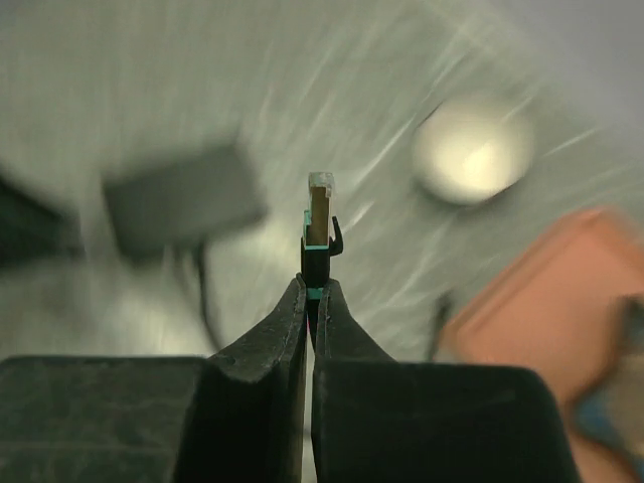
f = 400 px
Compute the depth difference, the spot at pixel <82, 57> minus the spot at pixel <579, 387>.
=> The extra depth of the spot at pixel <82, 57> over the spot at pixel <579, 387> is 6.7 centimeters.
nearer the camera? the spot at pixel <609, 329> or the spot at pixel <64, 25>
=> Between the spot at pixel <64, 25> and the spot at pixel <609, 329>, the nearer to the camera turns out to be the spot at pixel <609, 329>.
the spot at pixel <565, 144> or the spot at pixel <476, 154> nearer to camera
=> Of the spot at pixel <565, 144> and the spot at pixel <476, 154>, the camera is closer to the spot at pixel <476, 154>.
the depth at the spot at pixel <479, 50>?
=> Measured from the camera, the spot at pixel <479, 50> is 48.1 centimeters away.
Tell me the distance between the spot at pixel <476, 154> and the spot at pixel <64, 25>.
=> Going straight from the spot at pixel <476, 154> to the spot at pixel <64, 25> covers 50.0 centimeters.
